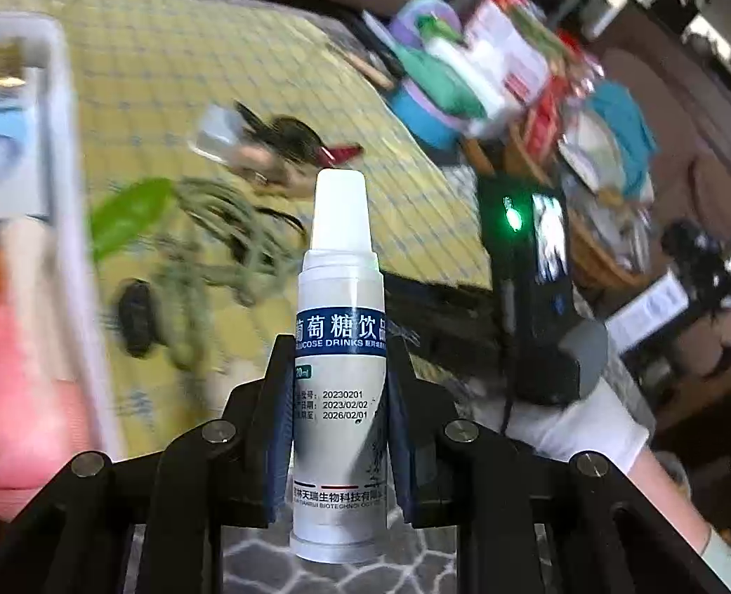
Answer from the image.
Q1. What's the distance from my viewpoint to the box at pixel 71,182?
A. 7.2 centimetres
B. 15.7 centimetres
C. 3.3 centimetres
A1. B

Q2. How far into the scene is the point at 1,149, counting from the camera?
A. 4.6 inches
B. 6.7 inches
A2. B

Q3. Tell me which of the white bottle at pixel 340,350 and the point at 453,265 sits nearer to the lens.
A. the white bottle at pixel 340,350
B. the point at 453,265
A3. A

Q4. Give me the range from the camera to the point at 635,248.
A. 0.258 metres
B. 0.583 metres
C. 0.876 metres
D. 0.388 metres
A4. B

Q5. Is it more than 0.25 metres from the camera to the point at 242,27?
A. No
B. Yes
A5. B

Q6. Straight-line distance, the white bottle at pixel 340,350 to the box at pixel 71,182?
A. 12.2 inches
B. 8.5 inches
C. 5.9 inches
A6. C

